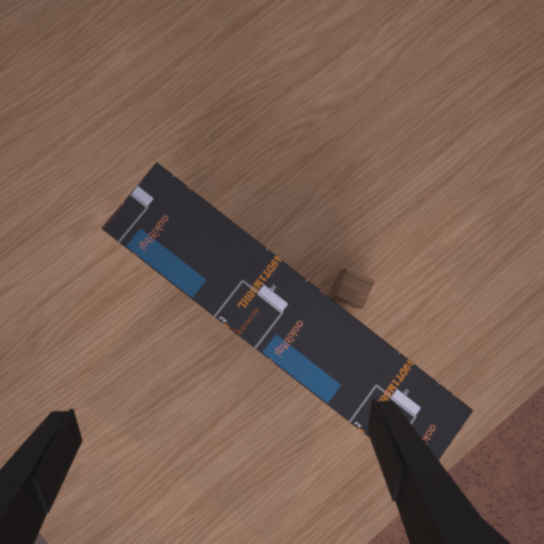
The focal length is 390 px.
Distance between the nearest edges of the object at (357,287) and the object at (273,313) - 3.6 cm
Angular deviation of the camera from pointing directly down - 7 degrees
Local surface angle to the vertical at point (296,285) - 90 degrees
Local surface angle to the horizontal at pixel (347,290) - 0 degrees
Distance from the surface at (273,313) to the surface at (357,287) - 23.1 cm
